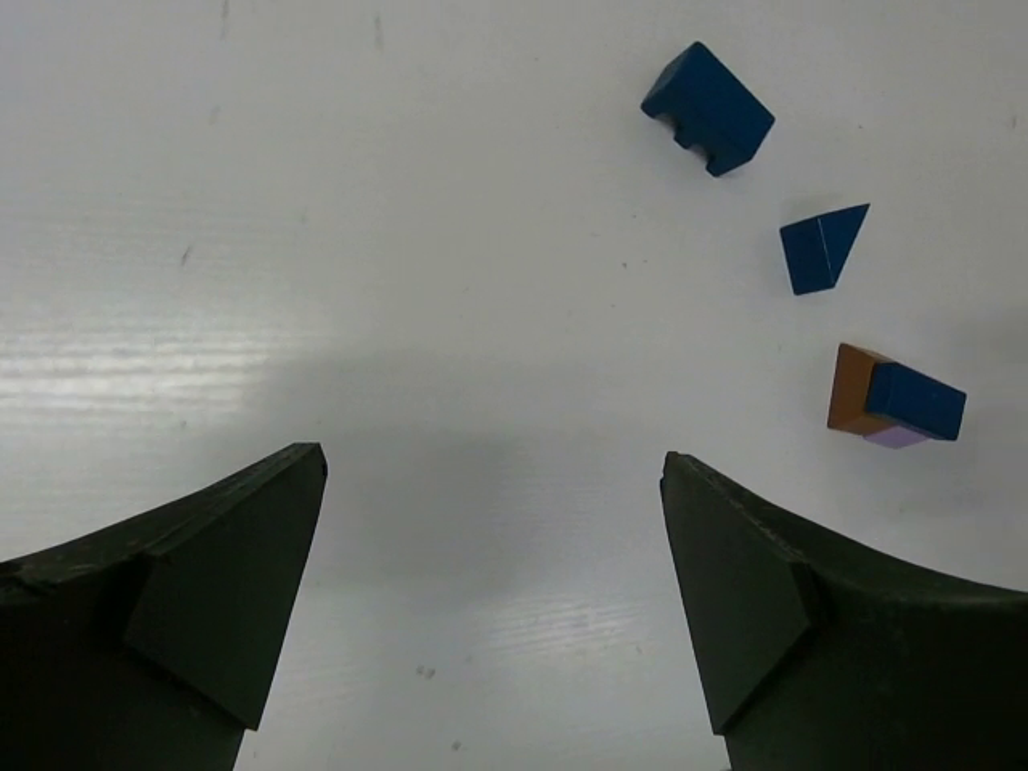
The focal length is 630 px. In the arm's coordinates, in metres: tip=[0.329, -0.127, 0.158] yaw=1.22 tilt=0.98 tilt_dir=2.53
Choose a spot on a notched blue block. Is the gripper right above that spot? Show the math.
Notched blue block: pixel (710, 106)
Where the gripper would land: (386, 440)
Error right in the image ≈ 0.150 m
Error up in the image ≈ 0.168 m
Image right, in the arm's axes = (cos(yaw), sin(yaw)) = (cos(1.22), sin(1.22)) = (0.344, 0.939)
Image up, in the arm's axes = (-sin(yaw), cos(yaw)) = (-0.939, 0.344)
Move = error right × image right + error up × image up = 0.150 × (0.344, 0.939) + 0.168 × (-0.939, 0.344) = (-0.106, 0.199) m
Goal = tip + move = (0.329, -0.127) + (-0.106, 0.199) = (0.223, 0.072) m
Distance to move = √((-0.106)² + 0.199²) = 0.225 m
Lined up (within 0.02 m)? 0.225 ≥ 0.02, so no
